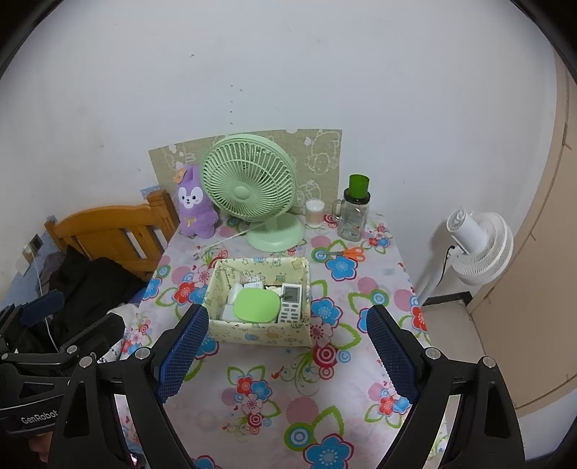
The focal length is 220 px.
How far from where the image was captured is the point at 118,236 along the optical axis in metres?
0.761

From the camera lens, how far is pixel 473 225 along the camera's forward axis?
1.770ft

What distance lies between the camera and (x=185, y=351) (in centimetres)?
8.4

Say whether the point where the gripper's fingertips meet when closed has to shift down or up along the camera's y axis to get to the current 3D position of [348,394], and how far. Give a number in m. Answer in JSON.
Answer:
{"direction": "down", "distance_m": 0.232}

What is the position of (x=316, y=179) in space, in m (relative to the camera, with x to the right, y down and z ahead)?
(0.089, -0.206, 0.650)

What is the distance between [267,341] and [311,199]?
16.99 inches

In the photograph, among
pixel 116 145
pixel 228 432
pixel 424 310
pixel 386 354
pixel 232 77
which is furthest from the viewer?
pixel 424 310

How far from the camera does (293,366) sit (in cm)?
38.1

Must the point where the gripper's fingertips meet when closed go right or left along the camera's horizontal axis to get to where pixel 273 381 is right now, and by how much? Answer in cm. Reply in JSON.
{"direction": "left", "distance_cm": 2.6}

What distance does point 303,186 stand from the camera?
2.195 ft

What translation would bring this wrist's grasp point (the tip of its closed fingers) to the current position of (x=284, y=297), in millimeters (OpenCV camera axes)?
(-6, 68, 326)

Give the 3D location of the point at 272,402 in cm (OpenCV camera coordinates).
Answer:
(-2.5, 27.9, 32.9)

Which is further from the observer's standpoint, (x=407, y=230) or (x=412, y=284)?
(x=412, y=284)

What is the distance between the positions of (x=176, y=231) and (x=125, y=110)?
0.464 m

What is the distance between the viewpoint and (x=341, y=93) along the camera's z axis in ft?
1.534

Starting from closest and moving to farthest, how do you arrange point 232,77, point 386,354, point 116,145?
1. point 386,354
2. point 232,77
3. point 116,145

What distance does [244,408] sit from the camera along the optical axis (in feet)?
1.049

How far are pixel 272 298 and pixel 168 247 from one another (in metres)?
0.429

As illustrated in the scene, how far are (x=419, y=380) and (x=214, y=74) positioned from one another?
0.662m

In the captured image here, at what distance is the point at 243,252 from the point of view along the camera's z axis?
2.024 ft

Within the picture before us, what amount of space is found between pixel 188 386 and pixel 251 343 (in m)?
0.164

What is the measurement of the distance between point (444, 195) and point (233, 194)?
734 mm

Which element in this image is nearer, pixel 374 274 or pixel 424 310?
pixel 374 274

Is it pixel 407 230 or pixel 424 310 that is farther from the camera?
pixel 424 310

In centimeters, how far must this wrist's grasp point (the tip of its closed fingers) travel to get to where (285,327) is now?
23.4

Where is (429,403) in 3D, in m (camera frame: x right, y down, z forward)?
(0.046, 0.050, 0.047)

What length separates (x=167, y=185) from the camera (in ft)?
2.148
